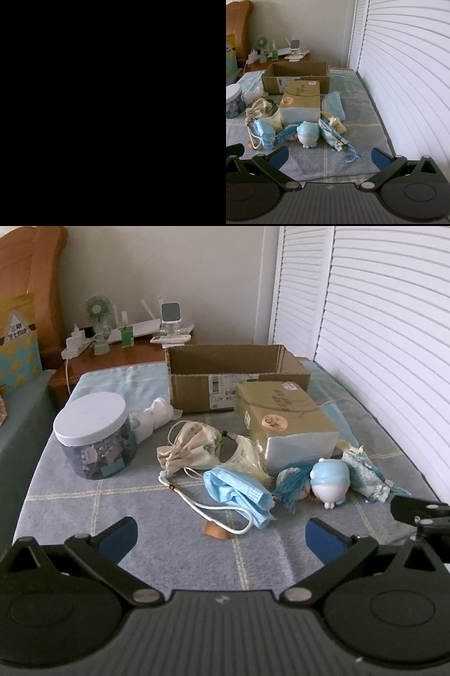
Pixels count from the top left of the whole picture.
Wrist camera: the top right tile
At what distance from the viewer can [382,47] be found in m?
0.359

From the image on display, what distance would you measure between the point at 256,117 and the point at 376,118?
0.331 m

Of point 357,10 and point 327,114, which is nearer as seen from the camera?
point 327,114

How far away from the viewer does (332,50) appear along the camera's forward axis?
40.54 inches

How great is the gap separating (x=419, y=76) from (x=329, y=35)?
949 millimetres

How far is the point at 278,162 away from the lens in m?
0.094

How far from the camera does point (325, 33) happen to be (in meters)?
0.919

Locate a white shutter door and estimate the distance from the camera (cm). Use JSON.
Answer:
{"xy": [412, 86], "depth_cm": 23.4}

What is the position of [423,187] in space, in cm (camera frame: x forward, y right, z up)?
(4.6, 4.5, -3.7)

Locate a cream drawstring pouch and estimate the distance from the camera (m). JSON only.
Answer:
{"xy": [259, 108], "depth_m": 0.295}

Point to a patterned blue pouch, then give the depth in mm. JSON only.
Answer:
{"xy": [331, 136], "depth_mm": 245}

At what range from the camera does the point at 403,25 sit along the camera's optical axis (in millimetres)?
230

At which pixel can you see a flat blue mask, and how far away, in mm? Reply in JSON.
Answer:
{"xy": [334, 105], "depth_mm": 335}

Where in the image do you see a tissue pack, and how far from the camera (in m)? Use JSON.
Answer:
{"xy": [300, 101], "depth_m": 0.283}

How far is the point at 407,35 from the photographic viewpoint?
0.223 meters

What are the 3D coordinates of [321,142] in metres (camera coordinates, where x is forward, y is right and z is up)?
(0.277, -0.036, -0.068)

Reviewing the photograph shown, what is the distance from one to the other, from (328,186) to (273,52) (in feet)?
3.193

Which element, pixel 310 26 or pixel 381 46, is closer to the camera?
pixel 381 46

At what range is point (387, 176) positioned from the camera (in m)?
0.062

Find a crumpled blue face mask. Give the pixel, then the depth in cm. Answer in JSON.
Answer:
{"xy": [265, 132], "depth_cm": 22.7}

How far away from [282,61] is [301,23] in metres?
0.372

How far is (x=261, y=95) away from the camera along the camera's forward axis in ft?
1.190

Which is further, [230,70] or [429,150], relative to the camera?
[230,70]
